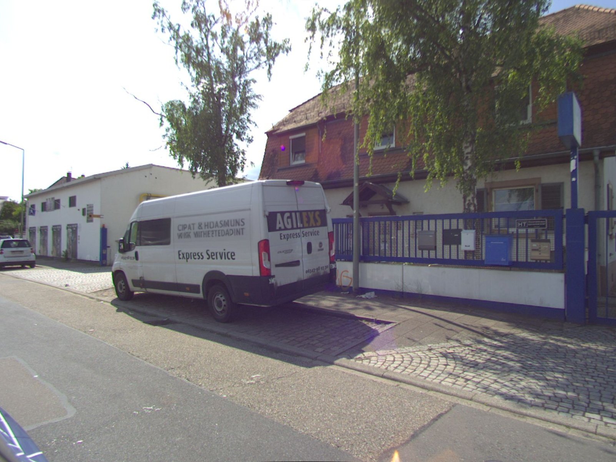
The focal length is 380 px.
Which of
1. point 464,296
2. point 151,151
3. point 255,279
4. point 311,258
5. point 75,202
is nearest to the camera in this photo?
point 255,279

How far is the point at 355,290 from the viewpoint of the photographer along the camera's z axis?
9553 millimetres

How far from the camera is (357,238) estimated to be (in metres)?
9.29

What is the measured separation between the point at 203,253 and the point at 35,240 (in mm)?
27811

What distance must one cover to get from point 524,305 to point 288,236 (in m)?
4.50

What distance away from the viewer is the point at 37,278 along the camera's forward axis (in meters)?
15.9

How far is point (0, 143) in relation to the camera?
96.5 feet

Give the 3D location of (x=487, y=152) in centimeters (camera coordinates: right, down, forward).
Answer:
(421, -179, 899)

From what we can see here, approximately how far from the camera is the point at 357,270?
925 centimetres

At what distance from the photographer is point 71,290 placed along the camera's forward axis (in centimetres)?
1217

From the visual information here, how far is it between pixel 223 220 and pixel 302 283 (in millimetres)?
1823

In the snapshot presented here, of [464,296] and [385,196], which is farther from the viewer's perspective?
[385,196]

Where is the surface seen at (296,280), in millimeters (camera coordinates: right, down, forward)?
(-211, 872, 6934)

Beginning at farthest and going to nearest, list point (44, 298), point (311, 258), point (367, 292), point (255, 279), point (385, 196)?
point (385, 196) → point (44, 298) → point (367, 292) → point (311, 258) → point (255, 279)

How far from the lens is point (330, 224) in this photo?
25.4 ft

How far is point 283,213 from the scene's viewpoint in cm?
676

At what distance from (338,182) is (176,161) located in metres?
6.29

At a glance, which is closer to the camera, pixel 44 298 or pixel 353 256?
pixel 353 256

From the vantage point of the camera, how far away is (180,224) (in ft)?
25.6

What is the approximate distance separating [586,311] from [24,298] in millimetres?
13106

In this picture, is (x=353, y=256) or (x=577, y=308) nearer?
(x=577, y=308)

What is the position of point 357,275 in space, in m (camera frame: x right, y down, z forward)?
(1.19, 1.05, 9.28)

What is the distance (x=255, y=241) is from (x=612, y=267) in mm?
5986
